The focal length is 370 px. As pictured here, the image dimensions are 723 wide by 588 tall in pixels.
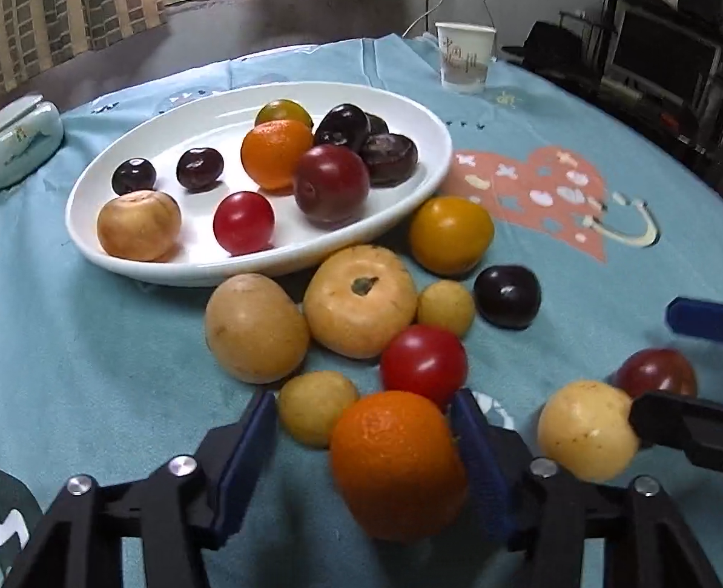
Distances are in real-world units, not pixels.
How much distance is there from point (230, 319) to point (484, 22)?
137.2cm

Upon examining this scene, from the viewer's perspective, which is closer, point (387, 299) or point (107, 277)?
point (387, 299)

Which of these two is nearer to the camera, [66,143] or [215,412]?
[215,412]

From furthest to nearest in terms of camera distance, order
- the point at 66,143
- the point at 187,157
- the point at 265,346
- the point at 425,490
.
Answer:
the point at 66,143
the point at 187,157
the point at 265,346
the point at 425,490

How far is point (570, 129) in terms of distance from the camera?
31.0cm

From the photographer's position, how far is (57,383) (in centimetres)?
13.0

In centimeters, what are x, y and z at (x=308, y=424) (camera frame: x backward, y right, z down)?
(-11.3, -1.7, 4.1)

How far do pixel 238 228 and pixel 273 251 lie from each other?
0.112 ft

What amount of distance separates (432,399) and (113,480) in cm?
12.4

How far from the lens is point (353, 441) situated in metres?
0.09

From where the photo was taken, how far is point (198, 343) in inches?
5.95

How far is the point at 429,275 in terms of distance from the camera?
17.7cm

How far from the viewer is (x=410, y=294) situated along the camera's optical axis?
14.1cm

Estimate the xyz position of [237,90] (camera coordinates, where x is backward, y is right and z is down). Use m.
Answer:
(-0.295, -0.115, -0.188)

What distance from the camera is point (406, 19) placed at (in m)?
0.93

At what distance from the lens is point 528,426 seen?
12.7 cm

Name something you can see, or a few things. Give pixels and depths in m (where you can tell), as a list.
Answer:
- plum (656, 375): 0.101 m
- white oval plate (120, 260)

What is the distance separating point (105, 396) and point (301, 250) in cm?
10.8
